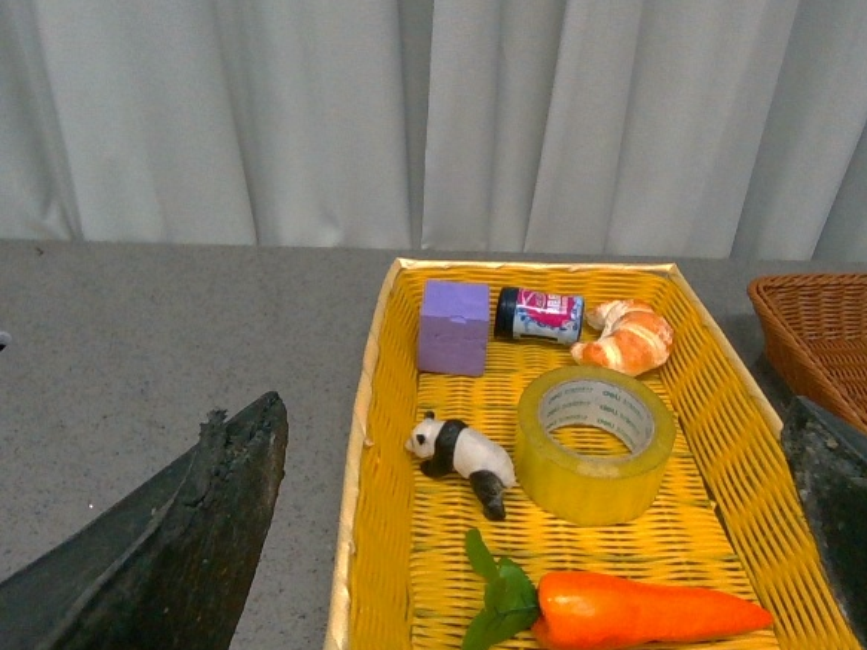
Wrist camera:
Vertically, in the tool's frame, how far is it from the tool tip's line to the basket at column 724, row 527? Reply in plain English.
=> Measured in the wrist cam image, the basket at column 724, row 527's vertical distance from the end effector's aim line is 0.269 m down.
Robot, how far forward along the approach axis is the basket at column 724, row 527 from your fingertips? Reply in plain English.
=> In the pointing direction, the distance still to close between the jaws and the basket at column 724, row 527 is 0.198 m.
how much left or right till im lined up with the basket at column 724, row 527
Reply in plain English.
=> The lateral shift required before the jaws line up with the basket at column 724, row 527 is 0.163 m to the right.
